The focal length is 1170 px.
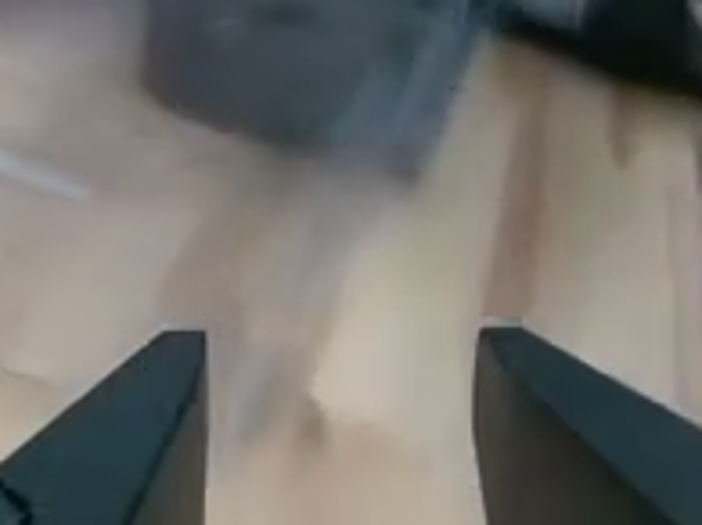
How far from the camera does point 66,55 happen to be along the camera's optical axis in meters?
0.472

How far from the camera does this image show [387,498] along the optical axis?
13.31 inches

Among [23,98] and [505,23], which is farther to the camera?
[505,23]

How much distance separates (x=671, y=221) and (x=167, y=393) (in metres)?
0.457

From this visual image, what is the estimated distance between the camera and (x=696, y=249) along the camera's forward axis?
506 millimetres

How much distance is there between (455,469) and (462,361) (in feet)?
0.166

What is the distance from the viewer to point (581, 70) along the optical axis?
24.37 inches

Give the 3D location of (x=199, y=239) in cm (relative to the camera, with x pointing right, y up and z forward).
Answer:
(-5.3, 0.9, 40.3)

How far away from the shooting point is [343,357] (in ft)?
1.246

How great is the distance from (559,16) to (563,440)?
0.556 m

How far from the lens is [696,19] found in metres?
0.656

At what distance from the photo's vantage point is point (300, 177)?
1.489 ft

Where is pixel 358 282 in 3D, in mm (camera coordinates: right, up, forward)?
(1, -6, 414)

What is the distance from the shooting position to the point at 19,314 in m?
0.347

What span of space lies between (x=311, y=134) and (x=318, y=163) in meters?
0.012

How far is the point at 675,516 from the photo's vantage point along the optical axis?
73 mm

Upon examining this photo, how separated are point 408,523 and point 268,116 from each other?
186 millimetres

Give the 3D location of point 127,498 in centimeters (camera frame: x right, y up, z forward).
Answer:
(-1.4, -1.4, 7.1)

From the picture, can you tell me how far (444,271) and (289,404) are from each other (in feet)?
0.342
